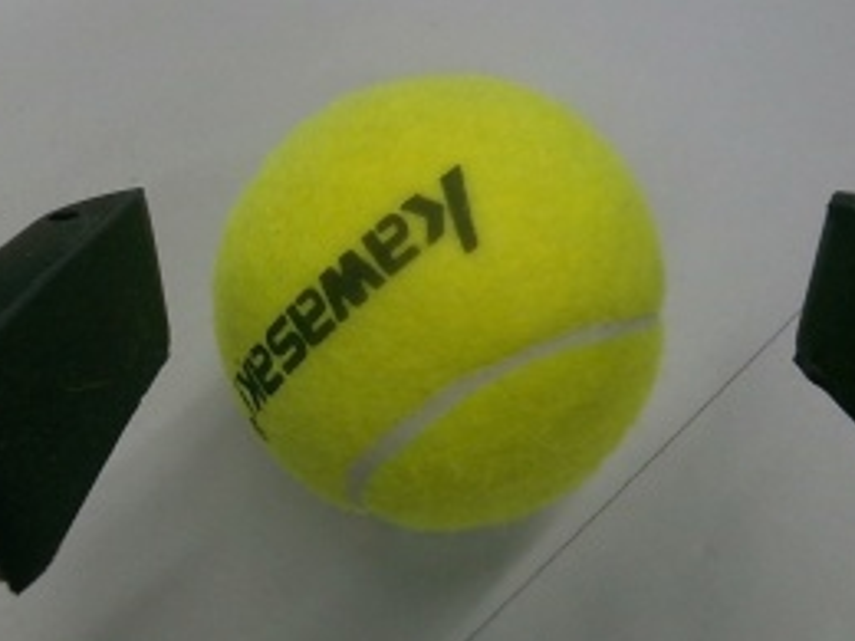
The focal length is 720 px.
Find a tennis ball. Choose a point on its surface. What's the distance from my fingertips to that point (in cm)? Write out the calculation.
Where the fingertips would meet: pixel (469, 255), depth ~ 10.8 cm
Tennis ball: pixel (442, 300), depth ~ 7.6 cm
Forward = object depth - fingertip depth = 7.6 - 10.8 = -3.2 cm
Right of the fingertips ~ -0.4 cm
Down from the fingertips ~ 0.6 cm
Distance = sqrt(forward**2 + right**2 + down**2) = sqrt((-3.2)**2 + (-0.4)**2 + 0.6**2) = 3.3 cm
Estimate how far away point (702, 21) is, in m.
0.167
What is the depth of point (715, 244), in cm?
15.2
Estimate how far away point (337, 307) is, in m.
0.077
